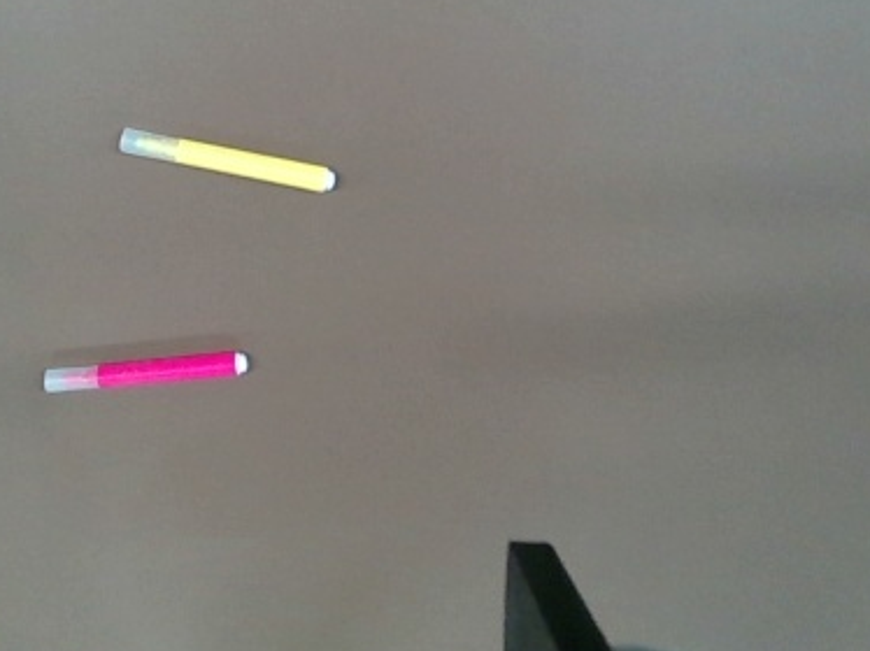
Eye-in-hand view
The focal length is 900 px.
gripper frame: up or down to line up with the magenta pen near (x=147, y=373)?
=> down
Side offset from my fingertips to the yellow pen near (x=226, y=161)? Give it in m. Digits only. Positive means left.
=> 0.037
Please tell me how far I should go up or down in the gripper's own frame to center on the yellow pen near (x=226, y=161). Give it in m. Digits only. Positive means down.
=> -0.060
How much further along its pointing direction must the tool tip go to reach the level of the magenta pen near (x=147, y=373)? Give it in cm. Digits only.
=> 42.5
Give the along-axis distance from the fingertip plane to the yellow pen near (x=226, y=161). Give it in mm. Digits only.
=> 401
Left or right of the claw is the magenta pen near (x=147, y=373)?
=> left
